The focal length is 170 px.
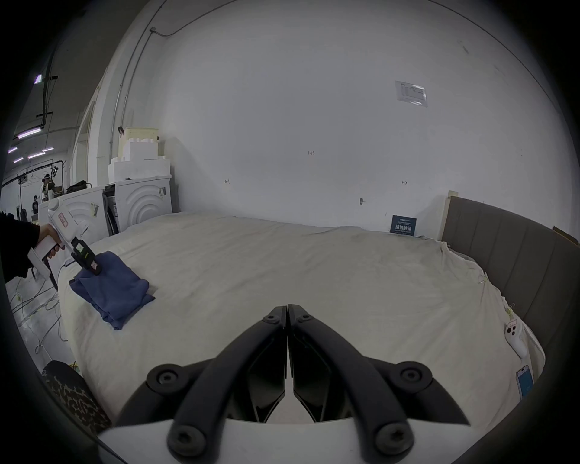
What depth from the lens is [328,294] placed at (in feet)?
1.40

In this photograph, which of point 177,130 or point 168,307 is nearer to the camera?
point 168,307

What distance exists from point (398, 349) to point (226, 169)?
4.581ft

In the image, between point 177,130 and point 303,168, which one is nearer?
point 303,168

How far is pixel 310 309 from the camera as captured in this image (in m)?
0.38

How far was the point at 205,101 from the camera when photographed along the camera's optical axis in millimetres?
1077

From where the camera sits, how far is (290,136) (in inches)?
39.77

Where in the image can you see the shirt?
(111, 287)

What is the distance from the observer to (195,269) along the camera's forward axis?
0.50m

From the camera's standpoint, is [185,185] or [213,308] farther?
[185,185]

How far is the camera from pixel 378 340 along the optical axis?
277mm

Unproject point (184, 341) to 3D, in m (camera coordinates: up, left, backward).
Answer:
(-0.218, 0.212, -0.255)

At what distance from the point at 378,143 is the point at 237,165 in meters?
0.97

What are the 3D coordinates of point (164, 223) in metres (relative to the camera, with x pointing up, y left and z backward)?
(0.064, 0.849, -0.957)

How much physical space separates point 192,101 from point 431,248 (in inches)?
83.36

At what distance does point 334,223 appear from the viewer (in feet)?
3.59

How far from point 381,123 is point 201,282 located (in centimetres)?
122.0

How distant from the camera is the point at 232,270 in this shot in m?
0.52
